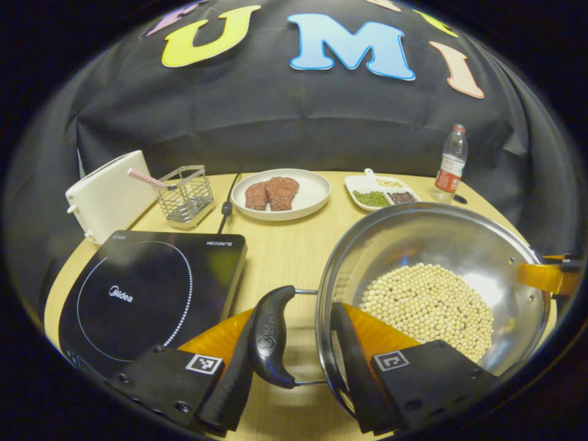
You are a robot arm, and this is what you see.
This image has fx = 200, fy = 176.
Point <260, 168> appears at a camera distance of 58.9 centimeters.
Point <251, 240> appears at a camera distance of 33.1 centimeters.
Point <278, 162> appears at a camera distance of 57.4 centimeters.
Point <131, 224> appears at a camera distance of 36.9 centimeters.
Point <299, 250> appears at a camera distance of 30.5 centimeters.
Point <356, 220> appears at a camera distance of 36.7 centimeters.
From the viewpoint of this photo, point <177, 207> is 34.4 centimeters away.
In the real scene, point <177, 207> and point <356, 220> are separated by 35.8 centimeters, point to point.
